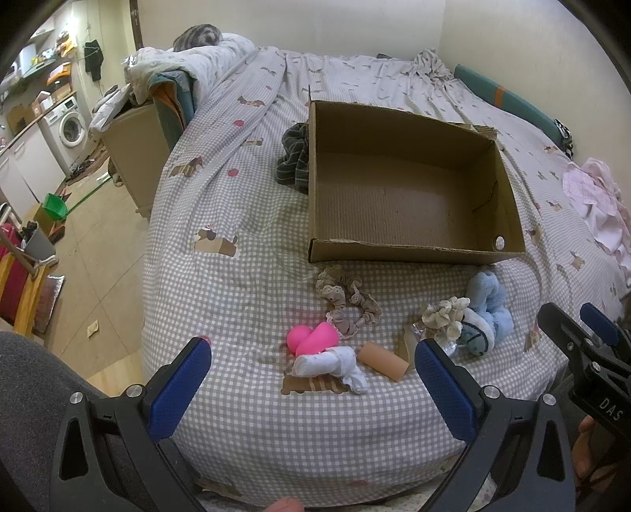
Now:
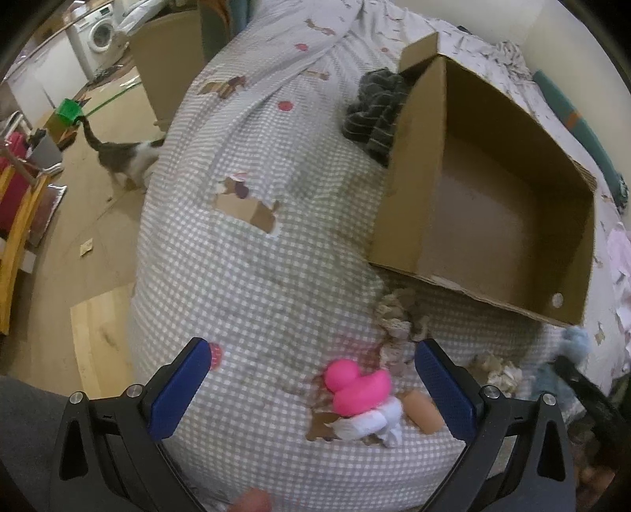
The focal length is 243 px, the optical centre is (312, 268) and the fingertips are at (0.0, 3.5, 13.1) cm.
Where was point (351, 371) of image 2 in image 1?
[303, 331]
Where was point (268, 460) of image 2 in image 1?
[254, 417]
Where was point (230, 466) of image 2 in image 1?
[225, 432]
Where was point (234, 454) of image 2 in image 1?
[226, 418]
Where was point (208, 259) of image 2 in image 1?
[195, 281]
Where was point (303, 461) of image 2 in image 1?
[282, 413]
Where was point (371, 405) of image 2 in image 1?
[321, 349]
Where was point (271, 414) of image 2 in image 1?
[252, 380]
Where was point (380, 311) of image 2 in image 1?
[317, 285]
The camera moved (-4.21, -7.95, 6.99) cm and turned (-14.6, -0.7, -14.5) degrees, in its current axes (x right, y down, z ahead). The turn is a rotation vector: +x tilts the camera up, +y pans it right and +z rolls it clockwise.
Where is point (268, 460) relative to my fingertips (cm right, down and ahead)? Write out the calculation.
In image 1: (254, 417)
Lens distortion: too large to triangulate
Depth ≈ 14.0 cm
Right of the camera ≈ -3.3 cm
Down from the camera ≈ 14.6 cm
Offset = (right, down, depth) − fingertips = (-3.3, 14.6, 14.0) − (0.0, 3.5, 13.1) = (-3.3, 11.1, 0.9) cm
Between the fingers? no
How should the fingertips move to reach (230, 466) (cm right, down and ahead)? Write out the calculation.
In image 1: (225, 432)
Lens distortion: too large to triangulate
Depth ≈ 13.6 cm
Right of the camera ≈ -6.5 cm
Down from the camera ≈ 15.6 cm
Offset = (right, down, depth) − fingertips = (-6.5, 15.6, 13.6) − (0.0, 3.5, 13.1) = (-6.5, 12.1, 0.5) cm
Between the fingers? no
